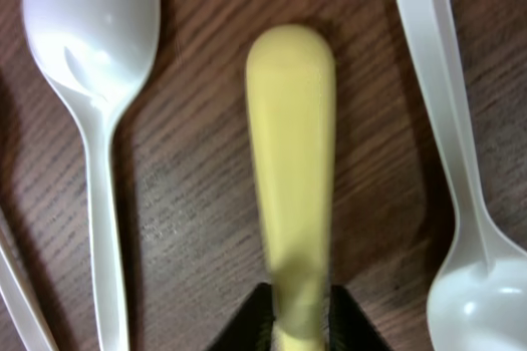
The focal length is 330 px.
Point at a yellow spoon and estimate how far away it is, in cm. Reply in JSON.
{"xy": [290, 60], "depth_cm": 7.9}
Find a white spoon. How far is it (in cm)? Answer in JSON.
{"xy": [92, 38], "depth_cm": 8.6}
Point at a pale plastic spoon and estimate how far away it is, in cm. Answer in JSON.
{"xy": [498, 316], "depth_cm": 9.5}
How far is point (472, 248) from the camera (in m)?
0.092
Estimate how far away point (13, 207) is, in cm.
11.1
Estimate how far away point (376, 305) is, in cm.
10.4
